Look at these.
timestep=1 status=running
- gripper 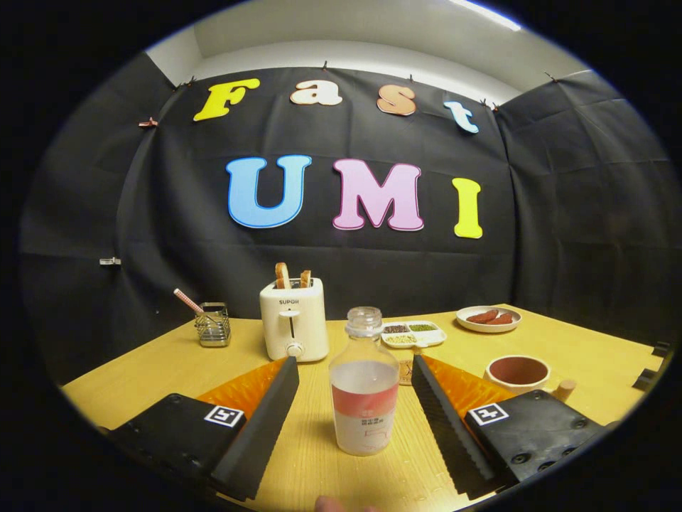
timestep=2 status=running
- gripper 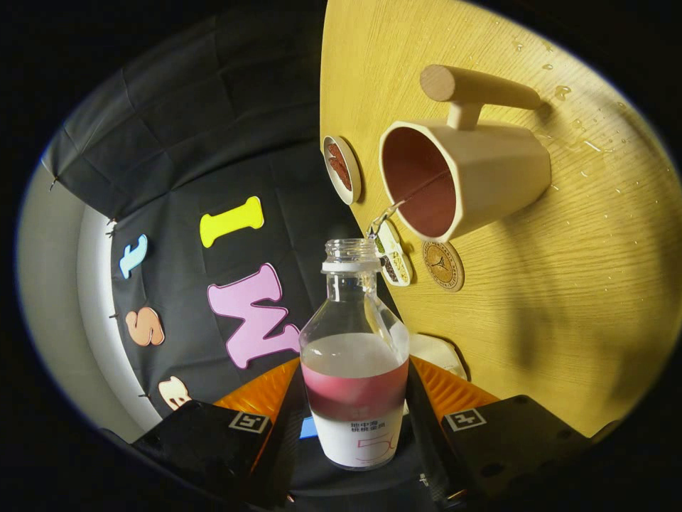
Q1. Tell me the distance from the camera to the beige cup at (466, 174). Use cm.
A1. Close to 8.2cm.

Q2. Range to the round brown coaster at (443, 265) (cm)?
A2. It's roughly 30.3cm from the lens.

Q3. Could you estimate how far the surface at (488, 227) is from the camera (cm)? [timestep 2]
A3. That's 19.4cm.

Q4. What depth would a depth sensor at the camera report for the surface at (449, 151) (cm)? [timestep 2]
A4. Close to 8.1cm.

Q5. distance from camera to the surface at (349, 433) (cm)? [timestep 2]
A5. 9.4cm or so.

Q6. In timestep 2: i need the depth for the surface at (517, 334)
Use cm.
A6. It's roughly 18.4cm from the lens.

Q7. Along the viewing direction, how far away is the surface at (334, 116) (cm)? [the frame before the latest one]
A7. About 81.0cm.

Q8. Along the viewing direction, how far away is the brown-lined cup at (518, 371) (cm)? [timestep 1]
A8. Roughly 18.4cm.

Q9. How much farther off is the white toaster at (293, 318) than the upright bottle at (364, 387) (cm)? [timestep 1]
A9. 24.8cm farther.

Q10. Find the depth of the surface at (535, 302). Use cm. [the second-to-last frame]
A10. 85.2cm from the camera.

